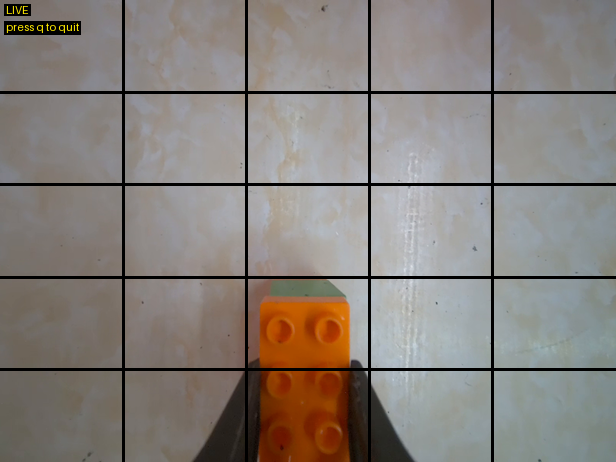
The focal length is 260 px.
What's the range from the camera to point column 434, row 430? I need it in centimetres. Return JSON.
{"answer_cm": 15.9}
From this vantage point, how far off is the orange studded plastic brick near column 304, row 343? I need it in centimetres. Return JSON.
{"answer_cm": 8.6}
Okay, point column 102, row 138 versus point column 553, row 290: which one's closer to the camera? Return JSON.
{"answer": "point column 102, row 138"}
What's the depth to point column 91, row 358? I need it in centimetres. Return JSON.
{"answer_cm": 14.2}
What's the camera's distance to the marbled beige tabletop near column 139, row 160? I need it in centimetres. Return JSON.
{"answer_cm": 14.6}
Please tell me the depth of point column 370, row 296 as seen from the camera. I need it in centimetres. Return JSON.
{"answer_cm": 15.6}
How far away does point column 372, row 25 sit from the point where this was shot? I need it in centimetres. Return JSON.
{"answer_cm": 15.9}
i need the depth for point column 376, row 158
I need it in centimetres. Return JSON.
{"answer_cm": 15.8}
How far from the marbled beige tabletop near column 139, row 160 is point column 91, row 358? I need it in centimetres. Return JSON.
{"answer_cm": 10.7}
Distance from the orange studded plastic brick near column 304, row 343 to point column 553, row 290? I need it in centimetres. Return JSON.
{"answer_cm": 17.5}
